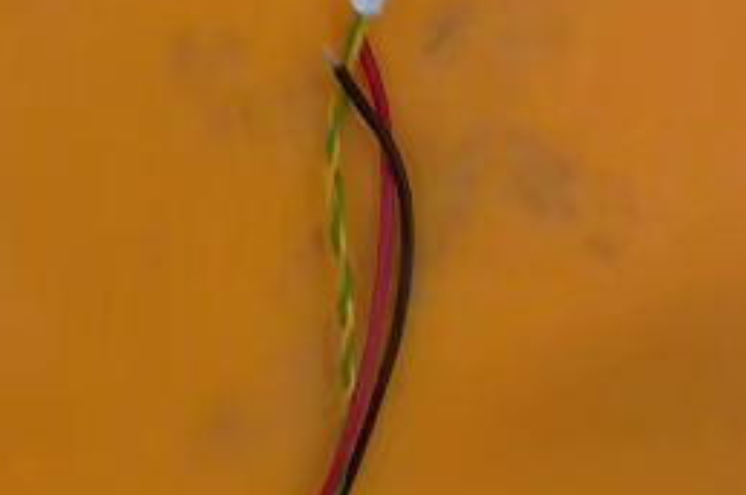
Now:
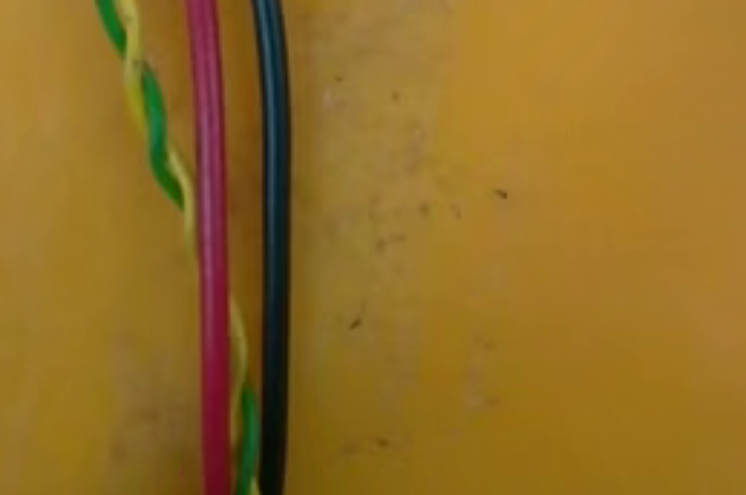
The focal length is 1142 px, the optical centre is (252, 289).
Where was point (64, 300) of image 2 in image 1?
[213, 365]
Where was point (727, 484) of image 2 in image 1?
out of view
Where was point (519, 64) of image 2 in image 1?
[424, 341]
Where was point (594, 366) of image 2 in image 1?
[409, 463]
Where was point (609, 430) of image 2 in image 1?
[405, 490]
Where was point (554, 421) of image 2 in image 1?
[385, 480]
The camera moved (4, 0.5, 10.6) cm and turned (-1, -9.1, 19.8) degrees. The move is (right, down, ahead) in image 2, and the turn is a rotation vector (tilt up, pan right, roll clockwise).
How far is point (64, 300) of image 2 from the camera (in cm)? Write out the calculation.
Match in image 1: (213, 365)
Lens distortion: small
Without the rotation = (213, 365) rotated by (1, 9.1, -19.8) degrees = (416, 323)
Shift in x = 416 − 64 = 352 px
Pixels from centre = 416 − 252 = 164 px
Depth = (focal length × move right − pixels from centre × move ahead) / shift = (1142 × 4 − 164 × 10.6) / 352 = (4568 − 1738.4) / 352 = 2829.6 / 352 = 8.0 cm
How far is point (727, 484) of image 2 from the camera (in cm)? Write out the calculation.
Match in image 1: out of view, so can't triangulate
Depth by eye ≈ 8.4 cm
